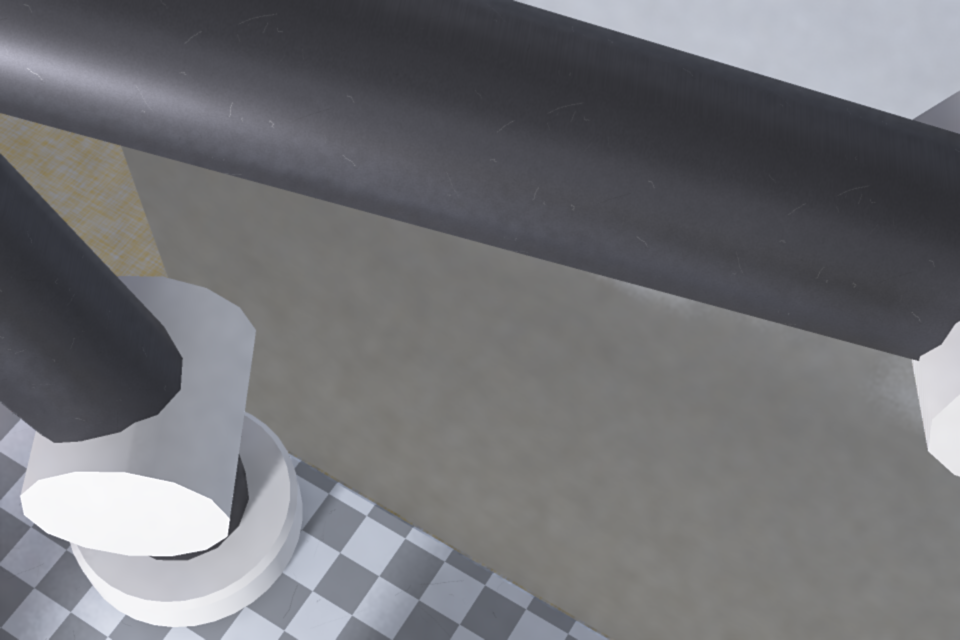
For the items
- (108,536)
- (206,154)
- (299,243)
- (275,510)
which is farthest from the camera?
(299,243)

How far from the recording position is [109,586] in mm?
755

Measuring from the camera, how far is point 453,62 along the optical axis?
398 mm

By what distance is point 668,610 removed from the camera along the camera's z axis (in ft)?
5.103

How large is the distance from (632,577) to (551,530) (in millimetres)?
112

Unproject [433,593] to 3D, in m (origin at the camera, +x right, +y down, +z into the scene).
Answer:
(-0.028, 0.168, 0.789)

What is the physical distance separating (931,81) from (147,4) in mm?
519

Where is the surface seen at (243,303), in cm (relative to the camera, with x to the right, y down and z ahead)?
(-28.7, -2.0, 156.5)

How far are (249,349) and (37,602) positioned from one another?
222 millimetres

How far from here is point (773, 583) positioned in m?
1.348

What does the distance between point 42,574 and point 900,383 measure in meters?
0.628

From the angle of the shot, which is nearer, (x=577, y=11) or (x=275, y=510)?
(x=275, y=510)

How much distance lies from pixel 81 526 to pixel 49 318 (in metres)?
0.157

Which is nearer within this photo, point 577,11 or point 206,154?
point 206,154

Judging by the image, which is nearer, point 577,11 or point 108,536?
point 108,536

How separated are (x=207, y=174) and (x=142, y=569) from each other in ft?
2.211

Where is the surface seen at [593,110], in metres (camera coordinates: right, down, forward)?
(0.036, -0.066, 0.404)

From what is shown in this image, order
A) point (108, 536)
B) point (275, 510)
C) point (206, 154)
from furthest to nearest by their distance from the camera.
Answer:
1. point (275, 510)
2. point (108, 536)
3. point (206, 154)

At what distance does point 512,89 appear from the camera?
40.1 cm

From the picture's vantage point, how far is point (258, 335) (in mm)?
1615

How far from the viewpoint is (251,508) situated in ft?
2.565

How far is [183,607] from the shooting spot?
751 mm

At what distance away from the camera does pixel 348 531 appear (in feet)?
2.662
